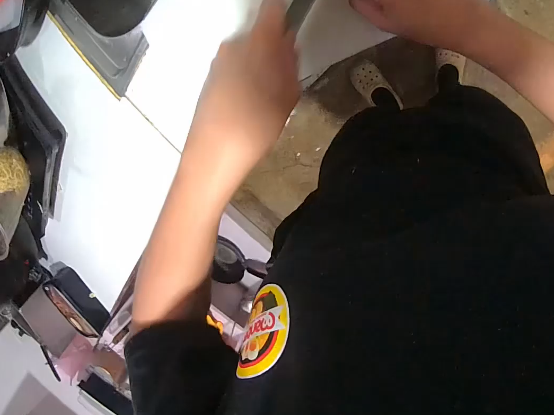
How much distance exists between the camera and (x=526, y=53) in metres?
0.162

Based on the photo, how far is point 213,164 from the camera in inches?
8.82

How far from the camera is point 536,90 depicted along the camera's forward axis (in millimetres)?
168

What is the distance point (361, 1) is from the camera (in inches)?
8.54

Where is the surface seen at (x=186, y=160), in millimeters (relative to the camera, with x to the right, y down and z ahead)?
(-66, -33, 228)

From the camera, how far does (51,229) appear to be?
0.660 m

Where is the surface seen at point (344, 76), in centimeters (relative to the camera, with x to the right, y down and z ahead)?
(22.7, -46.8, 107.8)

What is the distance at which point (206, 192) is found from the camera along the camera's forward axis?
22.9 centimetres

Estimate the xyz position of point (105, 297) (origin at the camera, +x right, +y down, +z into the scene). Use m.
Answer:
(-0.442, 0.220, 0.722)

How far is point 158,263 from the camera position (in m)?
0.257

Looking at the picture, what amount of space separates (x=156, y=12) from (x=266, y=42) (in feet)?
0.641

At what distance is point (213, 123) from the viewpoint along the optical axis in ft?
0.709

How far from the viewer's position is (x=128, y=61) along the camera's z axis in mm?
358
